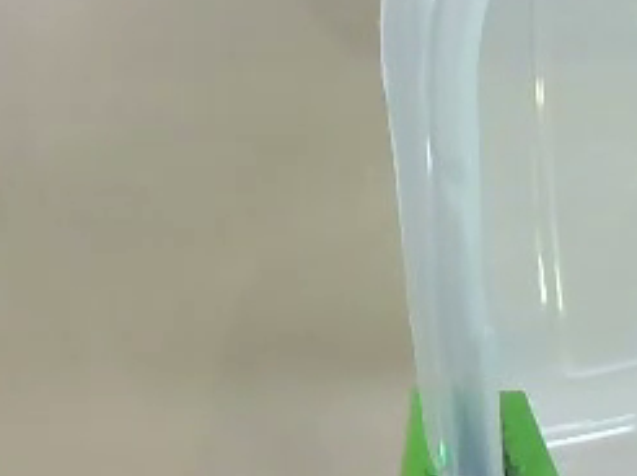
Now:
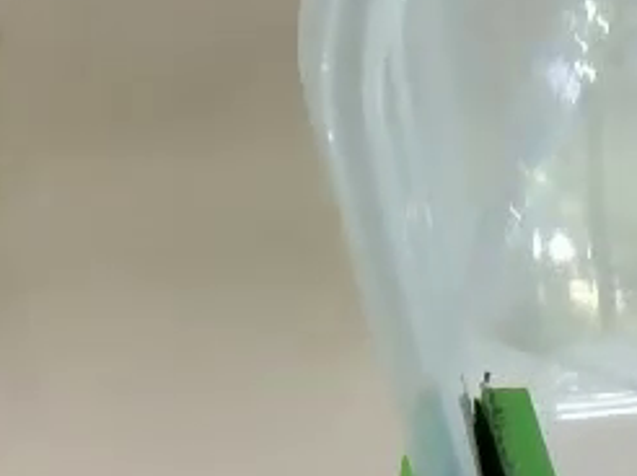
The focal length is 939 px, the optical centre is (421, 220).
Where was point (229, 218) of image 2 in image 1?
out of view
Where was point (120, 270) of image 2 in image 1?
out of view
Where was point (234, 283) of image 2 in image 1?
out of view
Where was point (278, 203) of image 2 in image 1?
out of view
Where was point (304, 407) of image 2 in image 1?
[292, 140]
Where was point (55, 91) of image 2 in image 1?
out of view
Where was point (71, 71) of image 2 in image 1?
out of view
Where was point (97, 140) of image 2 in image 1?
out of view
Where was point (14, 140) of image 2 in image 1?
out of view
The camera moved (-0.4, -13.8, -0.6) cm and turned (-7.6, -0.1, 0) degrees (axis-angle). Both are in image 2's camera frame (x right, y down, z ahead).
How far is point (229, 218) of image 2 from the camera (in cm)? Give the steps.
Same point in image 1: out of view, so can't triangulate
Depth ~ 28.7 cm
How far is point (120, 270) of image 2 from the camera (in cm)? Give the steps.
Same point in image 1: out of view, so can't triangulate
Depth ~ 29.3 cm
